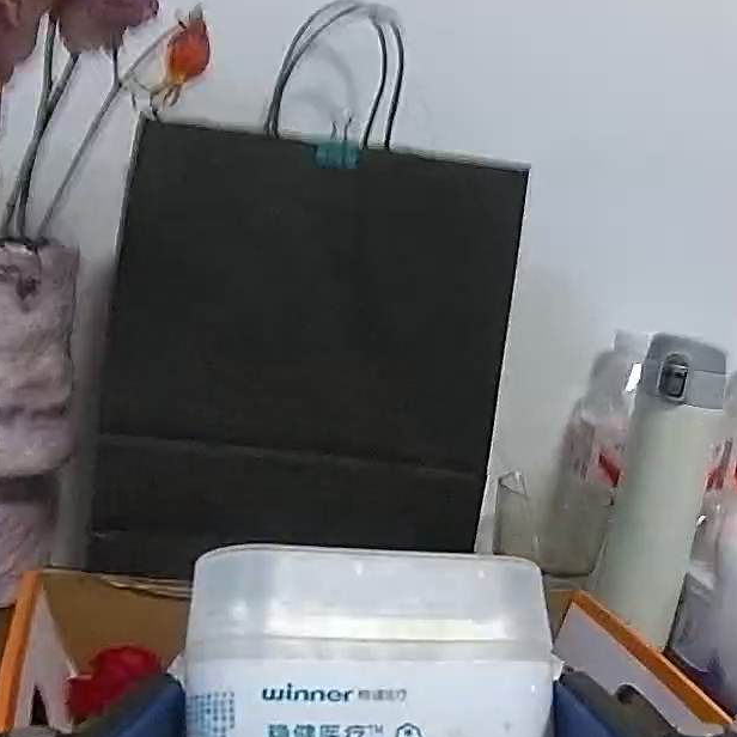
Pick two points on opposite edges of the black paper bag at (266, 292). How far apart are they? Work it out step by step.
True size ≈ 24.2 cm
Endpoints: (113, 272), (507, 325)
Apparent size = sqrt((507 - 113)^2 + (325 - 272)^2) = 398 px
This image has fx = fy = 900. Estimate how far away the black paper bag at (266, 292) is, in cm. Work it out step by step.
Depth = focal length * true size / apparent size = 900 * 24.2 / 398 = 54.7 cm
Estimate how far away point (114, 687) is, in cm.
42.7
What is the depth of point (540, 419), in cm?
68.9
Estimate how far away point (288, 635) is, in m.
0.126
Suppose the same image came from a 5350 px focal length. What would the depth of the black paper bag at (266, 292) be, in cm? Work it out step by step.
Depth = focal length * true size / apparent size = 5350 * 24.2 / 398 = 325.3 cm
